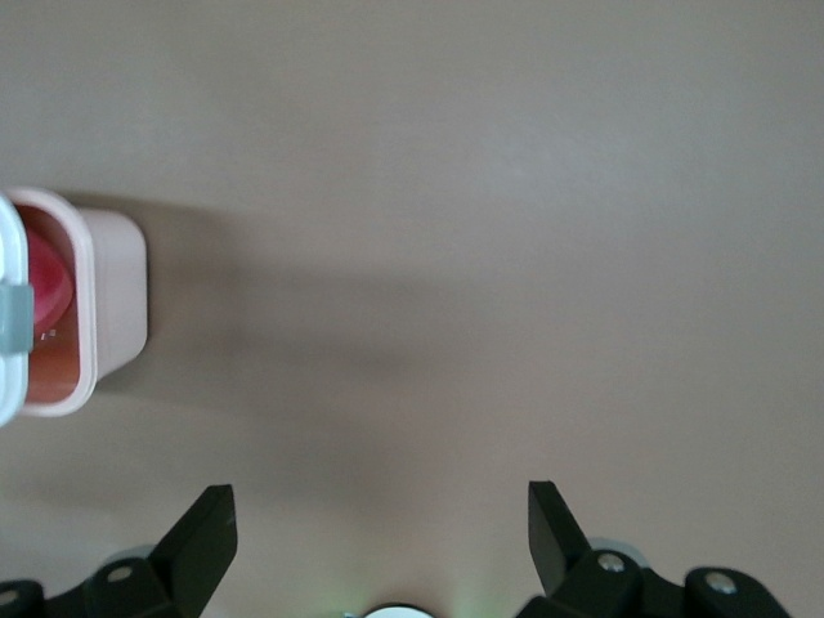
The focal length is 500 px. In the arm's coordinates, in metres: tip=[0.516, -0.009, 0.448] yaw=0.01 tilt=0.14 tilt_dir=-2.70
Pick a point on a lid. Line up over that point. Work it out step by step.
Lid: at (16, 290)
Spot straight below the gripper: (451, 294)
Offset right in the image: about -0.345 m
Offset up in the image: about 0.037 m
Image right, in the arm's axes = (cos(yaw), sin(yaw)) = (cos(0.01), sin(0.01)) = (1.000, 0.010)
Image up, in the arm's axes = (-sin(yaw), cos(yaw)) = (-0.010, 1.000)
Move = offset right * image right + offset up * image up = -0.345 * (1.000, 0.010) + 0.037 * (-0.010, 1.000) = (-0.345, 0.034) m
Target = tip + move = (0.516, -0.009) + (-0.345, 0.034) = (0.171, 0.025) m
Distance to move = sqrt((-0.345)^2 + 0.034^2) = 0.347 m
Lined up already (within 0.02 m)? 0.347 >= 0.02, so no
